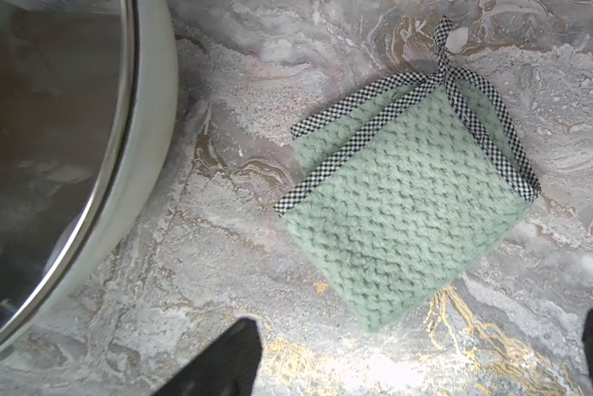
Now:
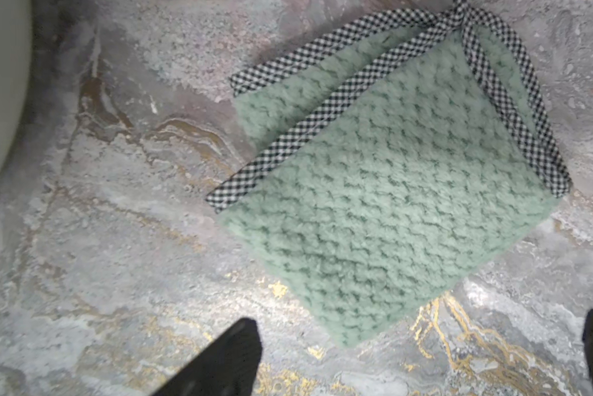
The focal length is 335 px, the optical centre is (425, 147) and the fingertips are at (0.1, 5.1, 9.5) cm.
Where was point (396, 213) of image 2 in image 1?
[405, 220]
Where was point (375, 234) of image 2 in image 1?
[390, 237]
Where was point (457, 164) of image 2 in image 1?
[449, 179]
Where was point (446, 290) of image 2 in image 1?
[448, 284]
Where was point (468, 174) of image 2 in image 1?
[457, 186]
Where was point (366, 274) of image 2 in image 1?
[384, 268]
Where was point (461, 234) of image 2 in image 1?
[455, 233]
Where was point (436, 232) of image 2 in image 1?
[436, 234]
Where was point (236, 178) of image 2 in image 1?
[293, 191]
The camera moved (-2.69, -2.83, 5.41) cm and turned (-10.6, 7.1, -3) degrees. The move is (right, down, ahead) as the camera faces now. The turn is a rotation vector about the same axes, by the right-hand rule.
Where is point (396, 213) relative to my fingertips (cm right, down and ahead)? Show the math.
In image 1: (405, 220)
Lens distortion: small
Without the rotation = (405, 220) rotated by (10.6, -7.1, 3) degrees = (361, 155)
Parallax in y = 155 - 213 = -58 px
Pixels from centre = 155 - 147 = 8 px
Depth = (focal length · move down - pixels from centre · move ahead) / parallax = (335 · (-2.83) - 8 · 5.41) / (-58) = (-948.05 - 43.28) / (-58) = -991.33 / (-58) = 17.1 cm
Right of the camera ≈ -1.5 cm
Down from the camera ≈ 3.1 cm
From the fingertips = (right, down, depth) - fingertips = (-1.5, 3.1, 17.1) - (0.1, 5.1, 9.5) = (-1.6, -2.0, 7.6) cm
If I closed now, would that point be between the fingertips? no
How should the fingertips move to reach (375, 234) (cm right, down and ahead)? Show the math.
In image 1: (390, 237)
Lens distortion: small
Without the rotation = (390, 237) rotated by (10.6, -7.1, 3) degrees = (346, 171)
Parallax in y = 171 - 234 = -63 px
Pixels from centre = 171 - 147 = 24 px
Depth = (focal length · move down - pixels from centre · move ahead) / parallax = (335 · (-2.83) - 24 · 5.41) / (-63) = (-948.05 - 129.84) / (-63) = -1077.89 / (-63) = 17.1 cm
Right of the camera ≈ -2.6 cm
Down from the camera ≈ 4.1 cm
From the fingertips = (right, down, depth) - fingertips = (-2.6, 4.1, 17.1) - (0.1, 5.1, 9.5) = (-2.7, -1.0, 7.6) cm
If I closed now, would that point be between the fingertips? no
